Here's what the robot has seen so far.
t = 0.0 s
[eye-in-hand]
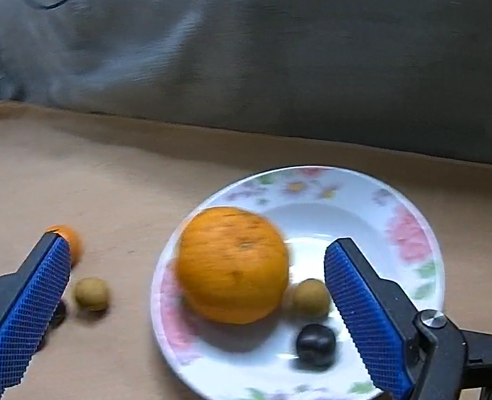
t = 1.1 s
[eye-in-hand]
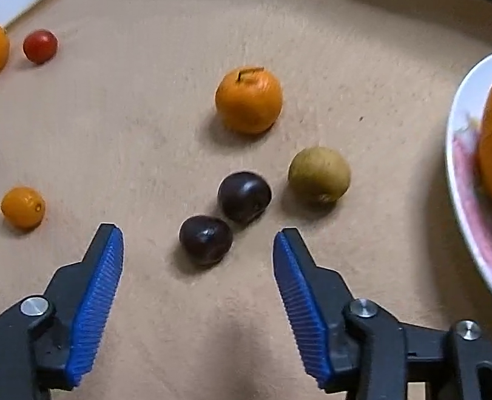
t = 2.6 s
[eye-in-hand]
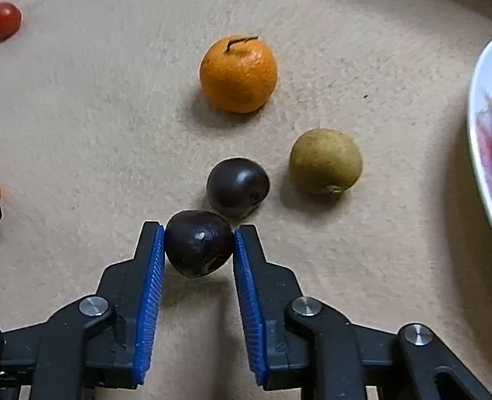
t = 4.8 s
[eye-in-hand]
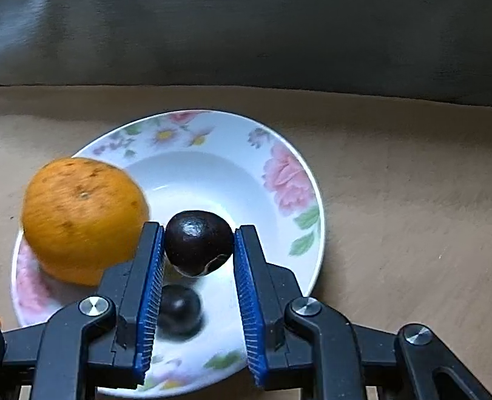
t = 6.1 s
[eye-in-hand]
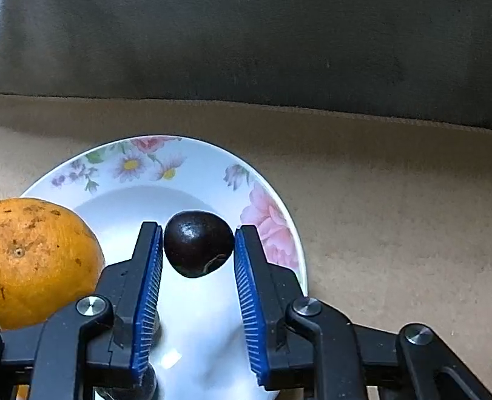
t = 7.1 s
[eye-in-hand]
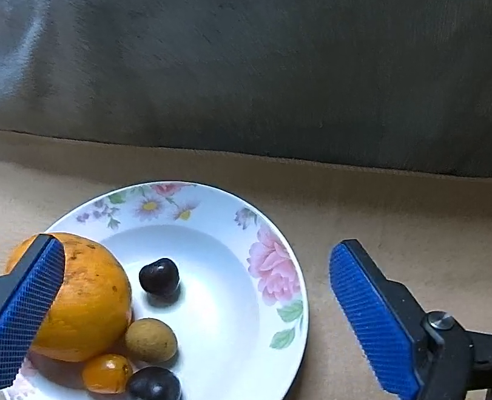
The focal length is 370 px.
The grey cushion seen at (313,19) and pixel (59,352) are 21 centimetres apart.
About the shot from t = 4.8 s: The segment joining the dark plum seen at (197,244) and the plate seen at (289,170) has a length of 10 centimetres.
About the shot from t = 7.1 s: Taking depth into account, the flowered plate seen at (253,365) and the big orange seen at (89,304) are 8 centimetres apart.
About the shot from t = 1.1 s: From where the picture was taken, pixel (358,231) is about 17 centimetres away.
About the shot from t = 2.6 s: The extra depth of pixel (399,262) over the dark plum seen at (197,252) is 2 centimetres.
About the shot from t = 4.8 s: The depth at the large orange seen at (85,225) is 17 centimetres.
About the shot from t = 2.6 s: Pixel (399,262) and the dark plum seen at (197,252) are 8 centimetres apart.
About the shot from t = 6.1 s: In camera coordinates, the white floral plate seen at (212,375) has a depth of 14 centimetres.
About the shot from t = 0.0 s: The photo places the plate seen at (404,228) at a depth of 23 centimetres.
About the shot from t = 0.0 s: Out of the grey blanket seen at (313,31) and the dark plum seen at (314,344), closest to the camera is the dark plum.
